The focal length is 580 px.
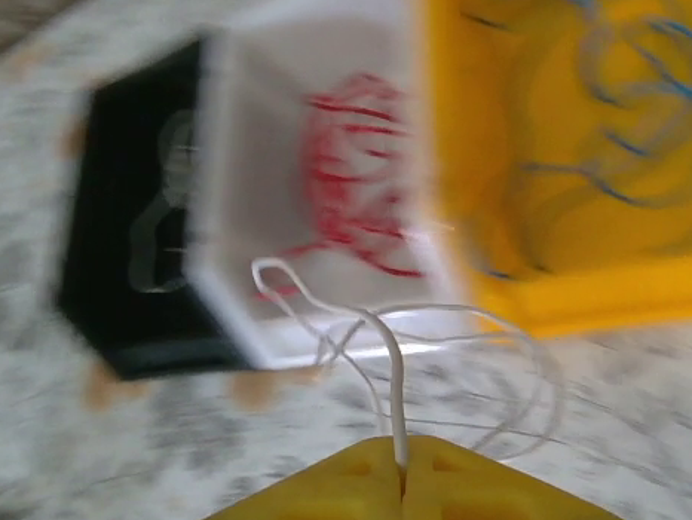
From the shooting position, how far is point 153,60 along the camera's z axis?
1.116ft

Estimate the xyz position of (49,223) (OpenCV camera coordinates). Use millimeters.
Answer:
(-257, -32, 523)

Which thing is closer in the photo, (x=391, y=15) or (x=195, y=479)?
(x=391, y=15)

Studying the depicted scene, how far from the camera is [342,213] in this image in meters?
0.327

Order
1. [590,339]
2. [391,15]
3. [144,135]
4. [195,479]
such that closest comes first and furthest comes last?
[590,339]
[391,15]
[195,479]
[144,135]

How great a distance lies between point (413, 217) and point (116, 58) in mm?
421

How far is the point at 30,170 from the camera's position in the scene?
0.567m

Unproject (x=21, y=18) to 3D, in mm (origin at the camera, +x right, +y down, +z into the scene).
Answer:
(-362, -270, 665)

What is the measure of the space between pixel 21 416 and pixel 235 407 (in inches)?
9.08

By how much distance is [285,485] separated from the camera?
3.00 inches

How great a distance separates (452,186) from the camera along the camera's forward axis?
0.687 feet

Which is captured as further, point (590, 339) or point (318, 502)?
point (590, 339)

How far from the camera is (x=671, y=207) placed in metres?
0.229

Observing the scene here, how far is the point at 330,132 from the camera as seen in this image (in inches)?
13.52

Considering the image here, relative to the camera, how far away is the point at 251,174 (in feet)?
1.013

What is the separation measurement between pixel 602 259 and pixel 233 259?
0.553 feet

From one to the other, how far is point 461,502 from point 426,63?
188 millimetres
